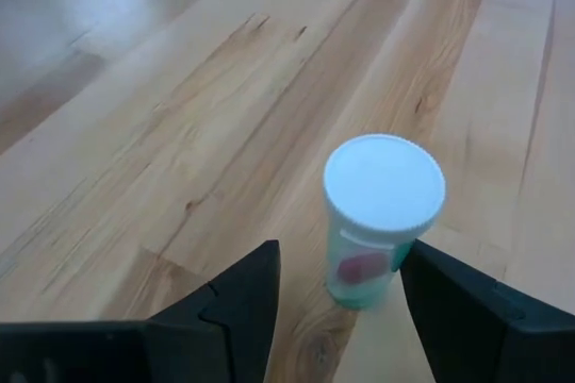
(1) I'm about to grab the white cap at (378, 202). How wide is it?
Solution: ~0.026 m.
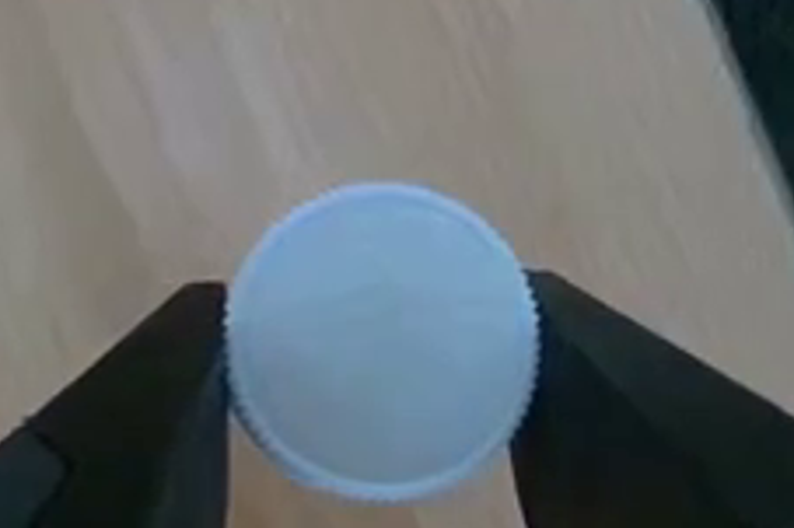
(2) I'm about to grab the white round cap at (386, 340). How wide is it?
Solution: ~0.026 m.
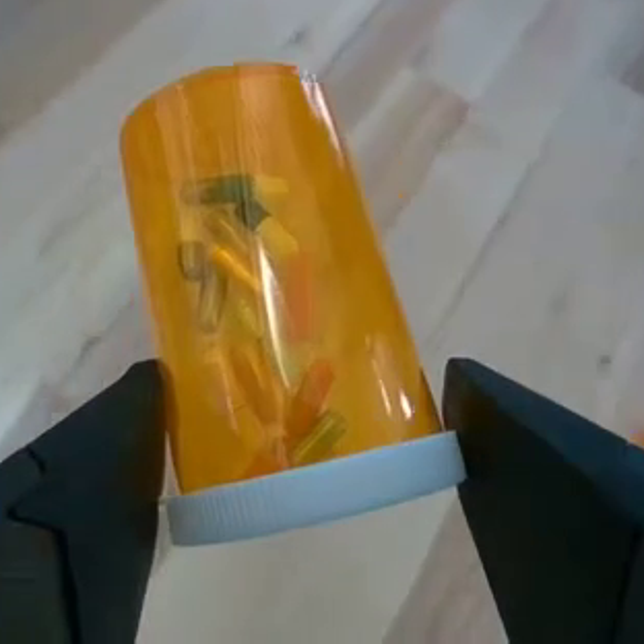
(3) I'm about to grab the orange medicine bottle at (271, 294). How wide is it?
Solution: ~0.036 m.
